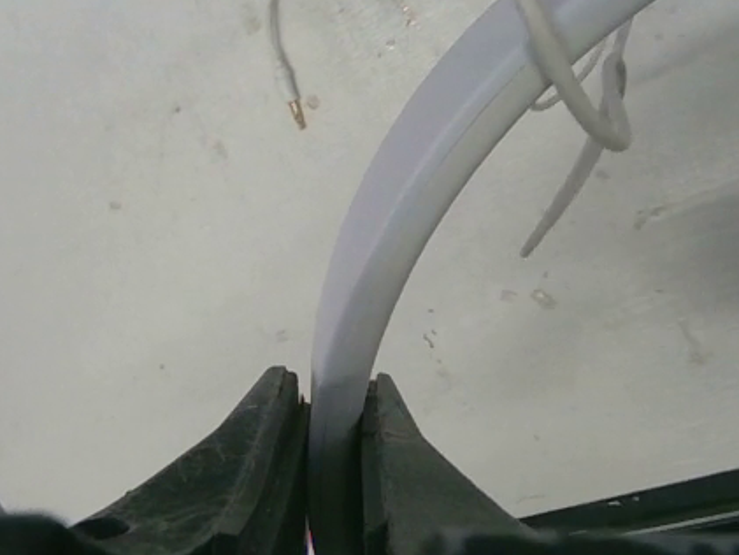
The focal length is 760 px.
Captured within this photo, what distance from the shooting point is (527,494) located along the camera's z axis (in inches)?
15.56

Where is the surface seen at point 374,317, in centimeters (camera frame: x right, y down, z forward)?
(0.1, 0.6, 11.0)

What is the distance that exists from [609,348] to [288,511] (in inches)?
11.06

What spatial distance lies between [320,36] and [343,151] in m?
0.055

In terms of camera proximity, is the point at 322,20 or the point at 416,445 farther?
the point at 322,20

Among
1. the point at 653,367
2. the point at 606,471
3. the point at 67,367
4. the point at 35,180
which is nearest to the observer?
the point at 653,367

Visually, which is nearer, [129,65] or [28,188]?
[129,65]

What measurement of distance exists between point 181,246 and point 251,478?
1.140ft

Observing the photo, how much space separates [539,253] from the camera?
35.4 cm

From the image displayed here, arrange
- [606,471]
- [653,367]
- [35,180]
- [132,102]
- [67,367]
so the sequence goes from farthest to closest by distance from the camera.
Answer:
[67,367], [35,180], [132,102], [606,471], [653,367]

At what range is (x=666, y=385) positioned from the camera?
352mm

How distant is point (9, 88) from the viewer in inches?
16.88

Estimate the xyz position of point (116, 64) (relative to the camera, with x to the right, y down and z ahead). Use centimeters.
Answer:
(-13.3, -11.2, 40.0)

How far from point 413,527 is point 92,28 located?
0.390m

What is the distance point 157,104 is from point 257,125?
0.059m

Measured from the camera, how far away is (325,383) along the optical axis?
0.373ft

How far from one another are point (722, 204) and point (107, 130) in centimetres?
31.0

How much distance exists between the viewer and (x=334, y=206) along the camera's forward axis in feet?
1.253

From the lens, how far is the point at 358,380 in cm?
11.3

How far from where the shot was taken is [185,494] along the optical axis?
8.3 cm

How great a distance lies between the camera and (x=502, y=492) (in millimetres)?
400

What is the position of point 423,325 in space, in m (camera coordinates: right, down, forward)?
(0.027, 0.025, 0.385)

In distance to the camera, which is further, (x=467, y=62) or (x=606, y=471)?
(x=606, y=471)
